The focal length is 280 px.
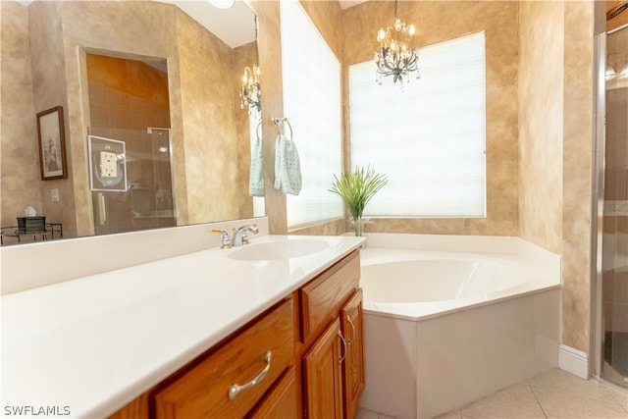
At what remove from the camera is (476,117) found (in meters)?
2.41

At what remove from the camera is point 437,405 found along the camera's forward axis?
133 centimetres

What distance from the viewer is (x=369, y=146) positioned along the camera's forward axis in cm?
282

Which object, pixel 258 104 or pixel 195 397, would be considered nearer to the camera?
pixel 195 397

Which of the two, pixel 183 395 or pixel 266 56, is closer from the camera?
pixel 183 395

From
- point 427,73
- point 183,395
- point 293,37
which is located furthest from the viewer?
point 427,73

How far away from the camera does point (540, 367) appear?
1602 millimetres

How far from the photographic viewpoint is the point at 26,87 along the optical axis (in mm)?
683

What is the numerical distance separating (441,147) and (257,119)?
177 cm

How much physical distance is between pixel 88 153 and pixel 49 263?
12.2 inches

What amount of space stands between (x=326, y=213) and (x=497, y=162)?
1.50m

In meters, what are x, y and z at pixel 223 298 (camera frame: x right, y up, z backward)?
(-0.18, -0.17, -0.55)

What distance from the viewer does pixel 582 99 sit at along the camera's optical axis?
1479 millimetres

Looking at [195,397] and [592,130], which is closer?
[195,397]

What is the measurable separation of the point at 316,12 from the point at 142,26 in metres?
1.78

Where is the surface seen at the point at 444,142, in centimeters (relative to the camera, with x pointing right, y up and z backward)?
(118, 60, -253)

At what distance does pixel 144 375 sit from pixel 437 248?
102 inches

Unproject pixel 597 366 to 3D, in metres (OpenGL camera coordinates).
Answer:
(1.52, -0.84, -1.51)

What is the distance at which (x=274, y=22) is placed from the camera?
5.70 ft

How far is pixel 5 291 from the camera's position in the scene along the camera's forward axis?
64 centimetres

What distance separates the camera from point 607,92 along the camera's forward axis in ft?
4.74

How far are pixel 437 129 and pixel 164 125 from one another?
7.55 ft

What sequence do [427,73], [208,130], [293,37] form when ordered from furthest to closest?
[427,73] → [293,37] → [208,130]
